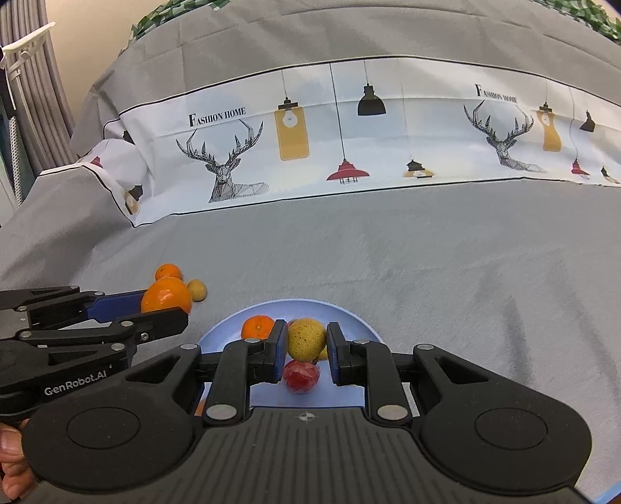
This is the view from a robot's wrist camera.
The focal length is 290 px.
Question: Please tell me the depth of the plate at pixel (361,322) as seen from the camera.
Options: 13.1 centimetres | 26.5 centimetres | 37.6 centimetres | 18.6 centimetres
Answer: 26.5 centimetres

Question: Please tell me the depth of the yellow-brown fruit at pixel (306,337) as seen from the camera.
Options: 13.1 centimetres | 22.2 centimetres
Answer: 13.1 centimetres

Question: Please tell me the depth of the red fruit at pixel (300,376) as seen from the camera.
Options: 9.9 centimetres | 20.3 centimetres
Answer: 20.3 centimetres

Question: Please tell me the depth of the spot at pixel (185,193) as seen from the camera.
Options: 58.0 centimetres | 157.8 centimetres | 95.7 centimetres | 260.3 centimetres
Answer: 58.0 centimetres

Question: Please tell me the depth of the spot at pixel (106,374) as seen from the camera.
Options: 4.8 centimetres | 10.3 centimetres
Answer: 10.3 centimetres

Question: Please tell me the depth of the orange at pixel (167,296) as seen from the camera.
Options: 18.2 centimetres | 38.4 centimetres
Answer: 18.2 centimetres

